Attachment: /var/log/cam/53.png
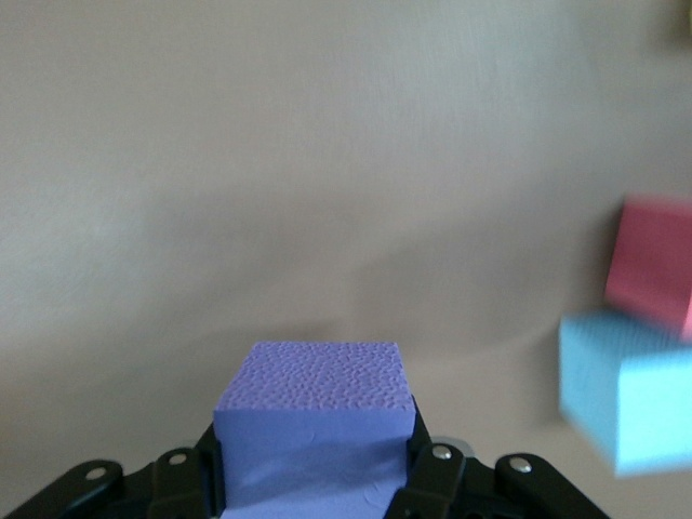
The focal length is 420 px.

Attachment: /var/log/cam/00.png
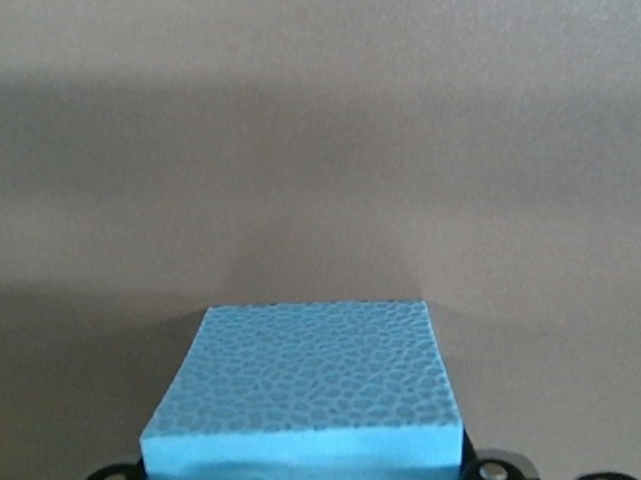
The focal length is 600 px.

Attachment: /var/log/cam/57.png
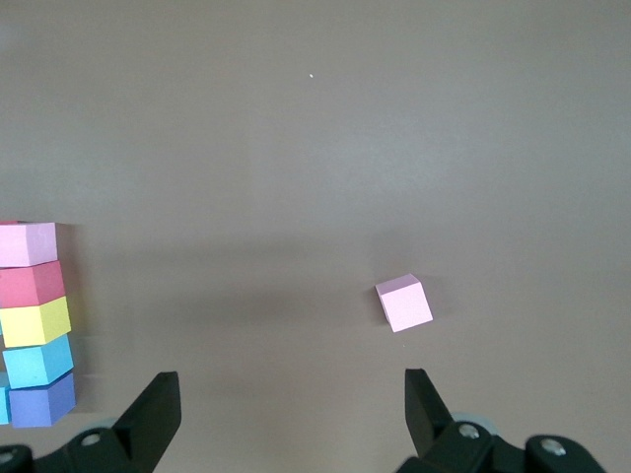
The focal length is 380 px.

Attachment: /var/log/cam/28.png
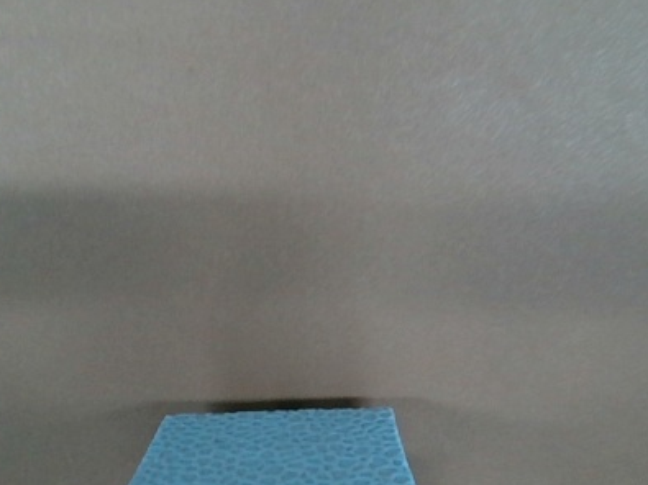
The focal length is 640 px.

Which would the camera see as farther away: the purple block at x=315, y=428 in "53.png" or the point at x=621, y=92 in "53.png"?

the point at x=621, y=92 in "53.png"

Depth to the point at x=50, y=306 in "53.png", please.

24.6cm

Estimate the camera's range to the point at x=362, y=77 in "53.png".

21.9cm

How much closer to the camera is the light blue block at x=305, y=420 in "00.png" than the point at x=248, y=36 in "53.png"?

10.3cm

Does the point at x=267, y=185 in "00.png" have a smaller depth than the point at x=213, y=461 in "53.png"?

no

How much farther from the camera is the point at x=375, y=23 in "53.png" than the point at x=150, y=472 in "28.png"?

8.7cm

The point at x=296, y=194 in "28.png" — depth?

17.1cm

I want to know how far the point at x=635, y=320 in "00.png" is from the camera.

16.6cm

